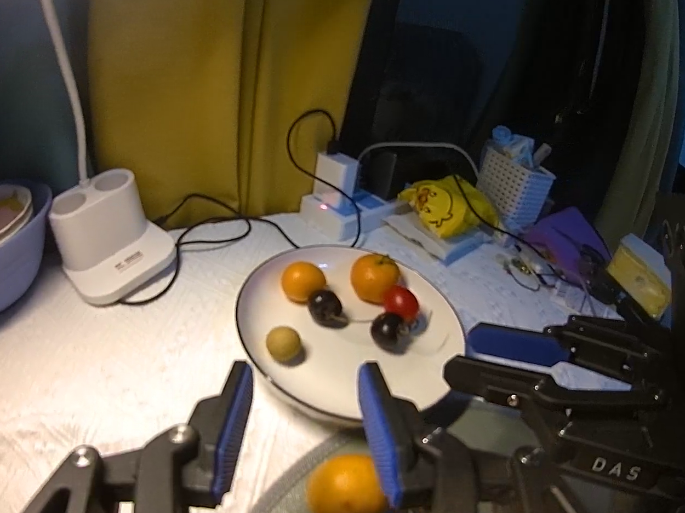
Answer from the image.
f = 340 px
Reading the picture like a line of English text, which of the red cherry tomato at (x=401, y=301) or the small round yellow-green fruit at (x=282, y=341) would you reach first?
the small round yellow-green fruit

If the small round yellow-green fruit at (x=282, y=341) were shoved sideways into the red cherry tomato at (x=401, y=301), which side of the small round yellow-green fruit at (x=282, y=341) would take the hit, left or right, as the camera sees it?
right

